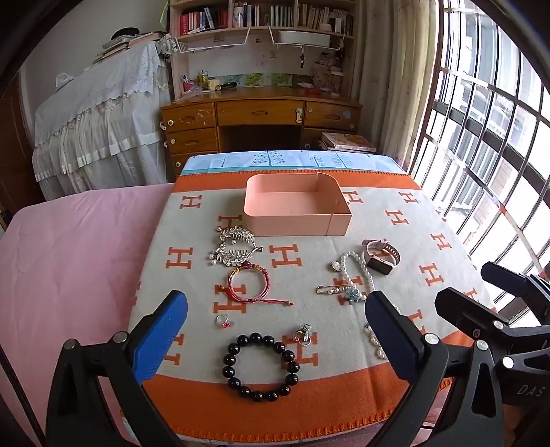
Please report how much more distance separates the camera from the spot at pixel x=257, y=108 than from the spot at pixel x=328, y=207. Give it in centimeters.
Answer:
61.4
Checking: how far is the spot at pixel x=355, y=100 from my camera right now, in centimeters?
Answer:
107.6
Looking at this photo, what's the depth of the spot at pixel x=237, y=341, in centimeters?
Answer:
23.2
